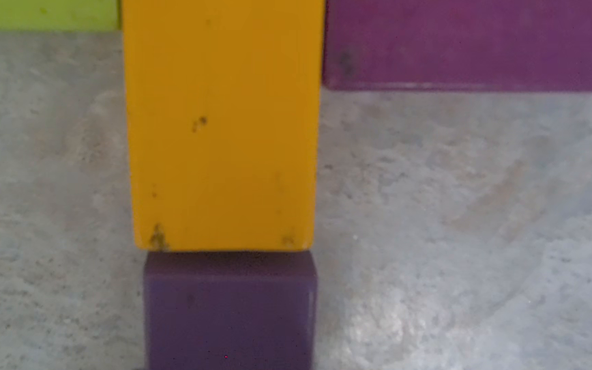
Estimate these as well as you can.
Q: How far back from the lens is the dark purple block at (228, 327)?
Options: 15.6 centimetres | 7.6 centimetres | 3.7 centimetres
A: 7.6 centimetres
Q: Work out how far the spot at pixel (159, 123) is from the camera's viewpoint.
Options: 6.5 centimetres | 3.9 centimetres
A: 6.5 centimetres
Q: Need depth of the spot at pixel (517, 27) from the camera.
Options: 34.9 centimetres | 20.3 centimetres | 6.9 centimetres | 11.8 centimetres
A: 6.9 centimetres
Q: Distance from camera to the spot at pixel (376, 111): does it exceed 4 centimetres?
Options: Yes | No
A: Yes
